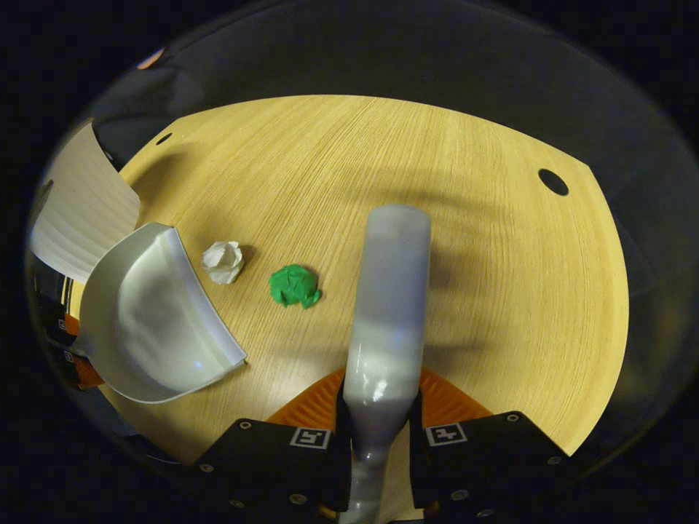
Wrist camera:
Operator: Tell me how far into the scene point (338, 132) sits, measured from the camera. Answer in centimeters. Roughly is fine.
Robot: 27 cm.
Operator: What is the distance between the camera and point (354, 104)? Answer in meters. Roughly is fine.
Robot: 0.30 m.
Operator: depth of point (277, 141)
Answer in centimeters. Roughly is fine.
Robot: 27 cm.
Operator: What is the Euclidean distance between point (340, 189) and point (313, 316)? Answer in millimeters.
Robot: 142 mm.
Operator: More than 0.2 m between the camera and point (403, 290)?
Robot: No.
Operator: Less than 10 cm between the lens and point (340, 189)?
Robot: No.
